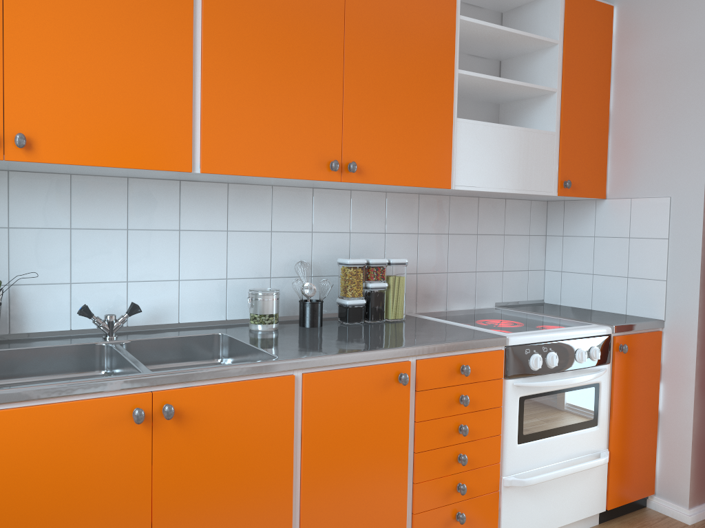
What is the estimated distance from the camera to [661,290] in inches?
108

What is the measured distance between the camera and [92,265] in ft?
6.93

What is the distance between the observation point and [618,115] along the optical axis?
2.91m

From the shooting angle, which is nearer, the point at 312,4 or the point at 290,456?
the point at 290,456

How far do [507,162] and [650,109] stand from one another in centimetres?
76

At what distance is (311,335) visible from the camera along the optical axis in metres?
2.16

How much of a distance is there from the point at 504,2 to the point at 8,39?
7.19 feet

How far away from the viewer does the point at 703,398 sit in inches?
105

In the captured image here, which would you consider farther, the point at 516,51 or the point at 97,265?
the point at 516,51

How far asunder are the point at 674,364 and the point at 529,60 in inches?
60.5

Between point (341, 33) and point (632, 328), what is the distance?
1723mm

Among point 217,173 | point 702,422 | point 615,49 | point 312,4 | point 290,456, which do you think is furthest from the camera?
point 615,49

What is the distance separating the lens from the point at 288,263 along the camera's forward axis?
2.50 m

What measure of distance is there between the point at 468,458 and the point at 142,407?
3.87ft

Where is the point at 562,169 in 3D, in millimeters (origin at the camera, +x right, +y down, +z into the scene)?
(1041, -401, 2787)

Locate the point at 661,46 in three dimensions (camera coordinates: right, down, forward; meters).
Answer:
(1.46, -0.94, 2.73)

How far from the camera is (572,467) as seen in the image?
2.37 metres

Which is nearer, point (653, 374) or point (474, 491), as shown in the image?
point (474, 491)

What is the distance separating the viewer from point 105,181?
2.12 metres

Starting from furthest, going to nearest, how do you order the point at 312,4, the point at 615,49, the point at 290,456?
the point at 615,49 → the point at 312,4 → the point at 290,456

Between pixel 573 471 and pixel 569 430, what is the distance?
0.16m

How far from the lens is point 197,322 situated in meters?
2.31

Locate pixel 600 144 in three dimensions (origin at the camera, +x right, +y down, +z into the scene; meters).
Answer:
(1.27, -0.54, 2.92)
